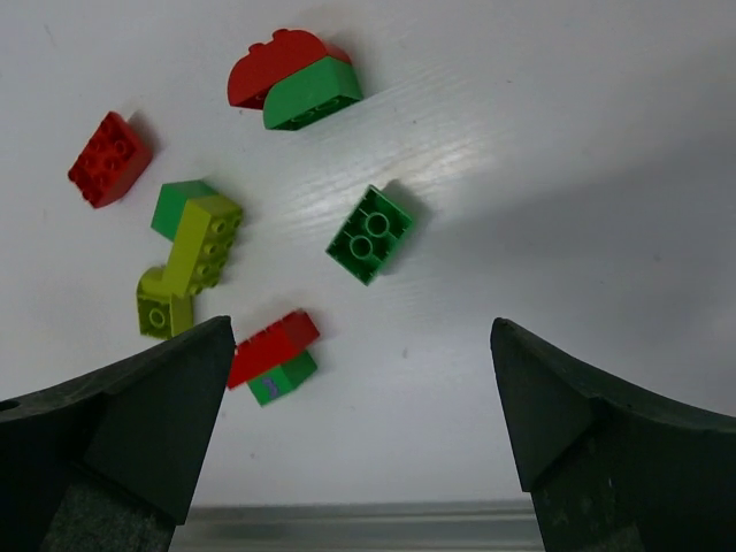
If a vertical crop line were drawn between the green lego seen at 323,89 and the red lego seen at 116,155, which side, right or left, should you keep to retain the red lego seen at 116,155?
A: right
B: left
B
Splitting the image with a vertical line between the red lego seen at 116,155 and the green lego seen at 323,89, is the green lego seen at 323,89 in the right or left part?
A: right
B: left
A
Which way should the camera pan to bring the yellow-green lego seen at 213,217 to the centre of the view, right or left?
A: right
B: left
B
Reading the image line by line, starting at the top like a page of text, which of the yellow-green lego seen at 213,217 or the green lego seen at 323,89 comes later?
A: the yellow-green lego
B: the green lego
A
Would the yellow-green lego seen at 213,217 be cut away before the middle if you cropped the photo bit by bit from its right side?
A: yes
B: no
B
